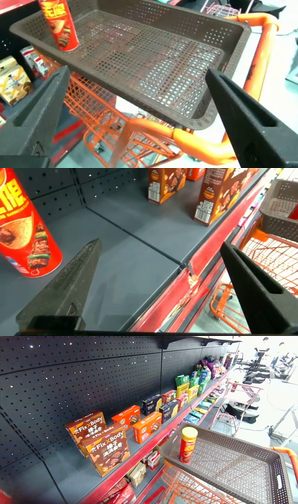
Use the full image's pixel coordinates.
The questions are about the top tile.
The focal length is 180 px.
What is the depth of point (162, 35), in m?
0.556
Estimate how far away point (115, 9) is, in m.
0.639
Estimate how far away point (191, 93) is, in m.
0.407
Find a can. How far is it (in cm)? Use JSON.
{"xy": [55, 15], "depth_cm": 43.7}
